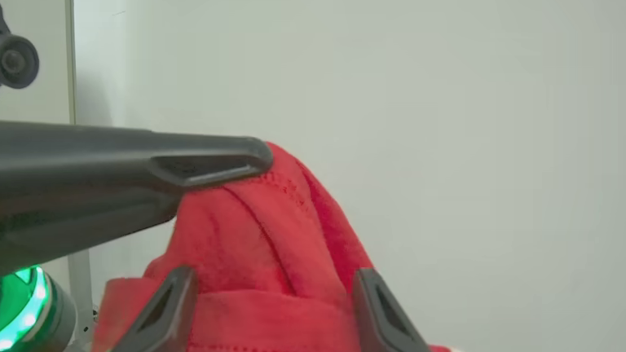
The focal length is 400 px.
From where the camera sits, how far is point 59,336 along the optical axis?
13.9 centimetres

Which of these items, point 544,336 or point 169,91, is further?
point 169,91

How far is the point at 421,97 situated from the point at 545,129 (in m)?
0.166

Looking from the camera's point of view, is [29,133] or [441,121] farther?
[441,121]

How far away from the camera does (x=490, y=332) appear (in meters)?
0.569

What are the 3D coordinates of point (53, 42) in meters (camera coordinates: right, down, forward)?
(-0.524, -0.270, 0.820)

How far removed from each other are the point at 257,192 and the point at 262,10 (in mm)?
701

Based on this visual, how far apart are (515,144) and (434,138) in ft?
0.345

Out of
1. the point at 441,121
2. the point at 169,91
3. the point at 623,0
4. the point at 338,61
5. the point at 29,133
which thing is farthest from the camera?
the point at 169,91

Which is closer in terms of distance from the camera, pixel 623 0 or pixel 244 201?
pixel 244 201

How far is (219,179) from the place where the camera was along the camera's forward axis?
11.1cm

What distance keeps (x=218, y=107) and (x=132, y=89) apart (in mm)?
288

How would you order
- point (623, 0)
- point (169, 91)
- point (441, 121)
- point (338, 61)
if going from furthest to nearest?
point (169, 91) → point (338, 61) → point (441, 121) → point (623, 0)

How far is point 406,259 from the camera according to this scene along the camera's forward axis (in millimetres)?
632

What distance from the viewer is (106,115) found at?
1028mm

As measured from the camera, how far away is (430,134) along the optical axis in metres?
0.606

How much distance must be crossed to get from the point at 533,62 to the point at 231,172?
1.742 ft

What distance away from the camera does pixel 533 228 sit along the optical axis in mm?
538

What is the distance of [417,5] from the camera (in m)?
0.609

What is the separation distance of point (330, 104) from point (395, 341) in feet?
2.058

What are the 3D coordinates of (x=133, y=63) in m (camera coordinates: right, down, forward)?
(-0.418, -0.261, 0.957)

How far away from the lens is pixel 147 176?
0.099m

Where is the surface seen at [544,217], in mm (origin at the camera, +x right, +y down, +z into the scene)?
(297, 54, 532)
